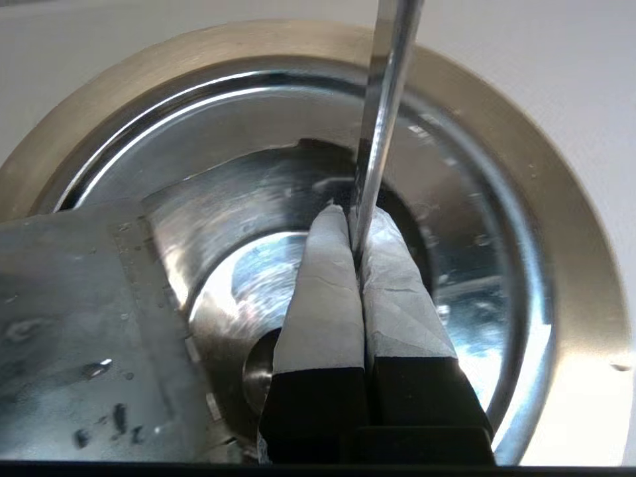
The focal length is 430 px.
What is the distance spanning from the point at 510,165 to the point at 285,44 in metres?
0.136

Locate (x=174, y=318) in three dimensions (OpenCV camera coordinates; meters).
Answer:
(-0.063, 0.035, 0.188)

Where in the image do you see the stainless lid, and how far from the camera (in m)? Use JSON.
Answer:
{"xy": [20, 330], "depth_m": 0.161}

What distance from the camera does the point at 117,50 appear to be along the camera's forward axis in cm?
24.9

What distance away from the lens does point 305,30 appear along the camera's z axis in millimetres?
242

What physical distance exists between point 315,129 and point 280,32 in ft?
0.211

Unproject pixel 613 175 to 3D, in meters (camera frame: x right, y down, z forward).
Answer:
(0.156, -0.033, 0.227)

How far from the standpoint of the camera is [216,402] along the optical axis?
0.589 ft

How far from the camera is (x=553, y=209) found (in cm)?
21.4

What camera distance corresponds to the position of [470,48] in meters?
0.252

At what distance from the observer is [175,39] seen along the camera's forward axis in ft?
0.787

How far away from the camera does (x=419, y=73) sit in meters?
0.234

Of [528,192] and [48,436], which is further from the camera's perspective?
[528,192]

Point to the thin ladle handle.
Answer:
[381,100]

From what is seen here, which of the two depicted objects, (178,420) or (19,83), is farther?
(19,83)

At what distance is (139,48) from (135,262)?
136 mm

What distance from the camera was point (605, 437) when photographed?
0.180 m

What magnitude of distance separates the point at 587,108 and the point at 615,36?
56mm
